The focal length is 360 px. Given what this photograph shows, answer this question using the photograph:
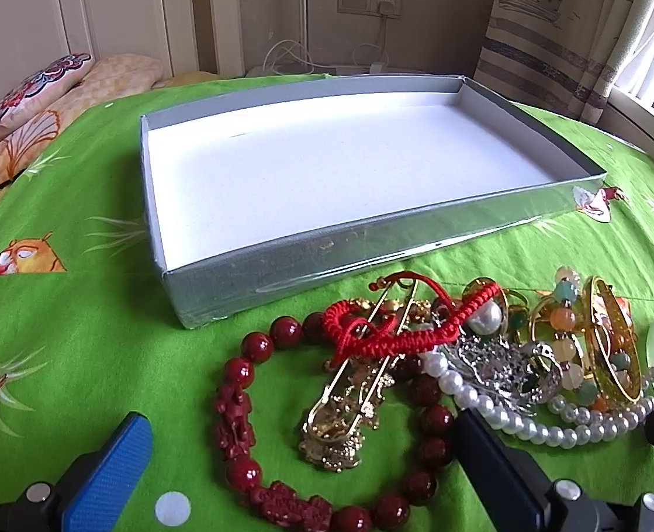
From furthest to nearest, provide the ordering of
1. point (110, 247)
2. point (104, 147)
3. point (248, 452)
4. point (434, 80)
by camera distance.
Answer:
point (434, 80), point (104, 147), point (110, 247), point (248, 452)

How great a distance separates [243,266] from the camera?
0.119m

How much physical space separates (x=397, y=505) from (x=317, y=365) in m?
0.056

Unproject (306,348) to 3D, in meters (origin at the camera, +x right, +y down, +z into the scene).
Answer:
(-0.007, 0.030, 0.128)

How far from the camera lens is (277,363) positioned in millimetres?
124

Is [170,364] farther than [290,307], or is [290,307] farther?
[290,307]

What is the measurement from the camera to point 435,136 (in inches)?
10.05

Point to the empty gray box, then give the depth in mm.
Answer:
(339, 188), 195 mm

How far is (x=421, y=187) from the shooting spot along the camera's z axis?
20.2cm

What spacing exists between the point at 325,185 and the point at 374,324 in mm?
99

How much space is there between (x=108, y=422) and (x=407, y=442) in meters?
0.104

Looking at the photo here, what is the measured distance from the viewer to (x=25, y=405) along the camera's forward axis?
0.099 metres

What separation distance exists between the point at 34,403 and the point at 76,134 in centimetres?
28.5

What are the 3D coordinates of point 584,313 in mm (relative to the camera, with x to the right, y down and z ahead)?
(102, 15, 116)

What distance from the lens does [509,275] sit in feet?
0.530

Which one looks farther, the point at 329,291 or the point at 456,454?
the point at 329,291

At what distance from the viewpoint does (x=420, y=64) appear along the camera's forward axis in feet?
3.032

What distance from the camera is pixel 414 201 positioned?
0.191 m
